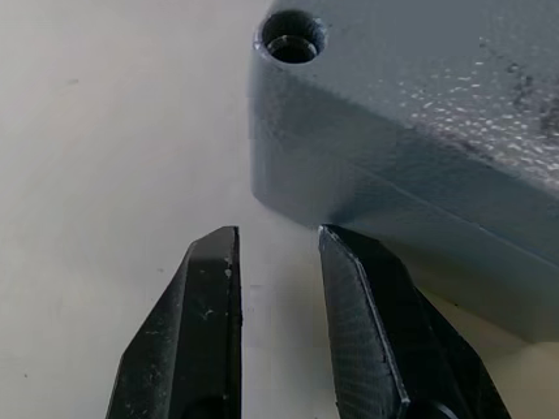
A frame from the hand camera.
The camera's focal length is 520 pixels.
Which is farther out, the point at (x=196, y=147) or the point at (x=480, y=40)?
the point at (x=196, y=147)
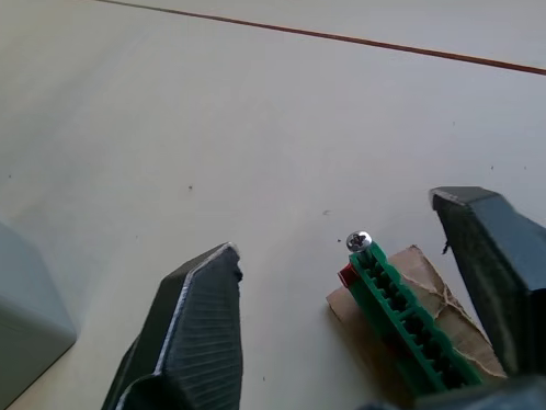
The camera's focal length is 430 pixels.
Which is farther out, the point at (x=148, y=6) or the point at (x=509, y=375)?
the point at (x=148, y=6)
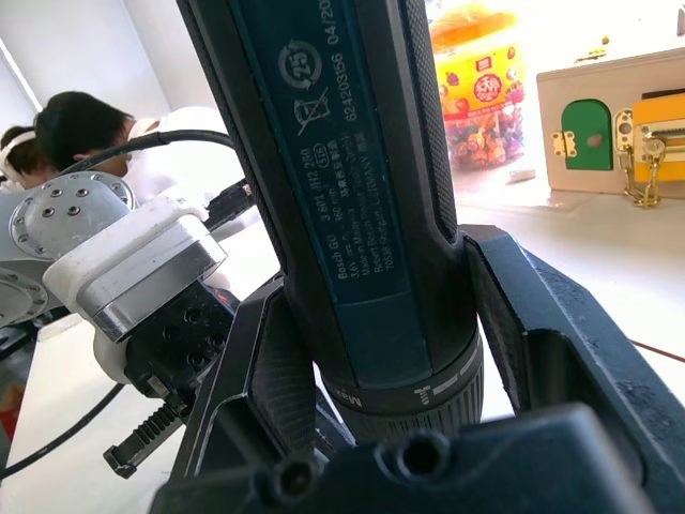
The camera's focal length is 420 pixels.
Which is farther out, the point at (x=521, y=121) or the point at (x=269, y=342)?
the point at (x=521, y=121)
